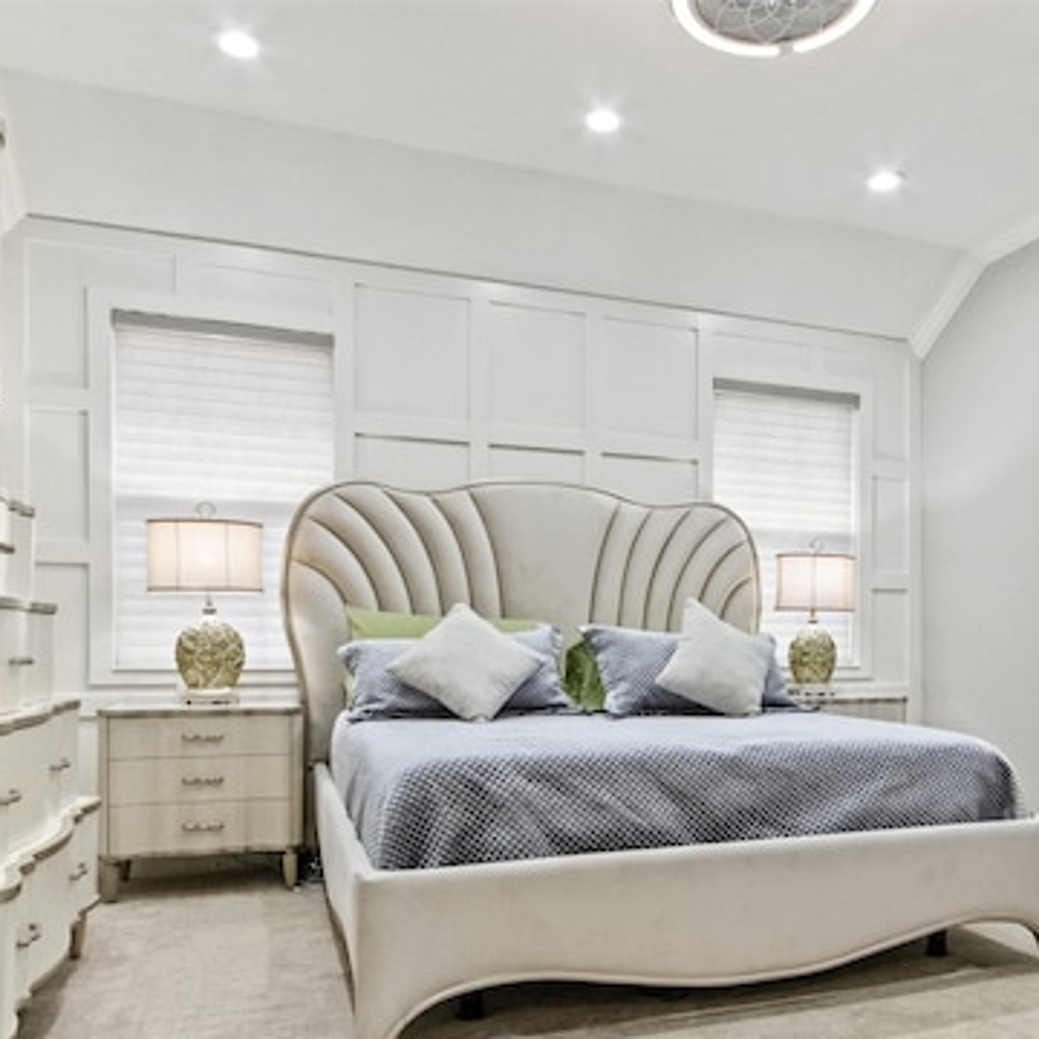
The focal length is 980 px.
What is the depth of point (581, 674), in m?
4.082
